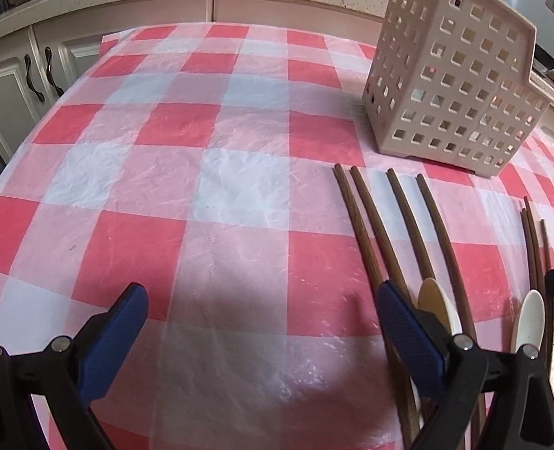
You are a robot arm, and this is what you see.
| the spot at pixel x=224, y=359 depth value | 4.5 in |
| 3D dist the spot at pixel x=42, y=318 to the spot at pixel x=458, y=261 | 10.0 in |
| the spot at pixel x=42, y=318 distance from viewpoint | 4.1 in |
| camera range to the spot at pixel x=104, y=359 | 2.7 in |
| larger camera distance the spot at pixel x=324, y=330 or the spot at pixel x=458, y=261 | The spot at pixel x=458, y=261 |
| the spot at pixel x=320, y=6 range from camera | 12.4 in |
